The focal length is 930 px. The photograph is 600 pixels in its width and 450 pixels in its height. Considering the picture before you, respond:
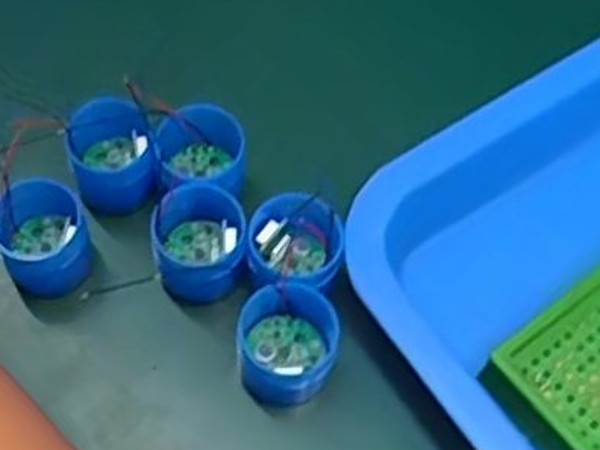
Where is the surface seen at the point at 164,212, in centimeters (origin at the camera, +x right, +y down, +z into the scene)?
(-4.3, -0.4, 29.3)

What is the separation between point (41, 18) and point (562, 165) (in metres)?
0.229

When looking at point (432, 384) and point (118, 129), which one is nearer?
point (432, 384)

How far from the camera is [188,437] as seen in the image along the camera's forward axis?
0.284m

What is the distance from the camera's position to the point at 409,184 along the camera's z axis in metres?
0.300

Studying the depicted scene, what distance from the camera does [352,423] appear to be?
0.289 m

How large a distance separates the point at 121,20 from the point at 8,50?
0.185 feet

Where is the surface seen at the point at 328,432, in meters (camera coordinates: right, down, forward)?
(0.008, 0.063, 0.288)

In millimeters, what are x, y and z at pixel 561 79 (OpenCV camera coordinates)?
(86, -48, 321)

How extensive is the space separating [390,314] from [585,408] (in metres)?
0.061

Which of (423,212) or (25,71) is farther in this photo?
(25,71)

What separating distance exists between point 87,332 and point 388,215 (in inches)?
4.10

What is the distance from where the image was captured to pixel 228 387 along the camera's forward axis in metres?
0.291

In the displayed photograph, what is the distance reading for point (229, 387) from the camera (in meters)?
0.292

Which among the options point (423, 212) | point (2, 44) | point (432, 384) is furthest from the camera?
point (2, 44)

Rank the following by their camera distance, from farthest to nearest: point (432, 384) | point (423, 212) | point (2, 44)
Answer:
point (2, 44)
point (423, 212)
point (432, 384)

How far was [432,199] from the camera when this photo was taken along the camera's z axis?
310 mm

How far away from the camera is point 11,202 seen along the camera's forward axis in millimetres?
294

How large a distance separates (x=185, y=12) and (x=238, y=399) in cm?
22.9

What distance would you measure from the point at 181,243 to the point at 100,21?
16.3 centimetres

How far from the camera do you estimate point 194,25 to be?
458mm

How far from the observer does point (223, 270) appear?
0.295m

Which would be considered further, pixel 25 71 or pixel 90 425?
pixel 25 71
